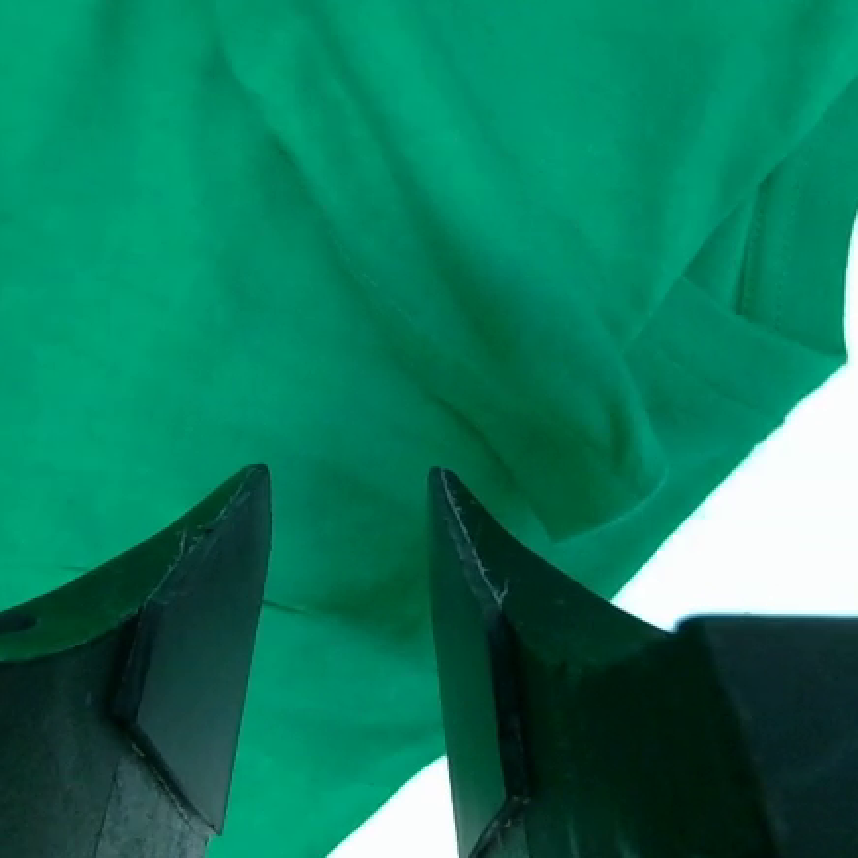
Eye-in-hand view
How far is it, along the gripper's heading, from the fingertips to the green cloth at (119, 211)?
roughly 48 mm
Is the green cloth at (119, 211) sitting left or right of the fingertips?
left
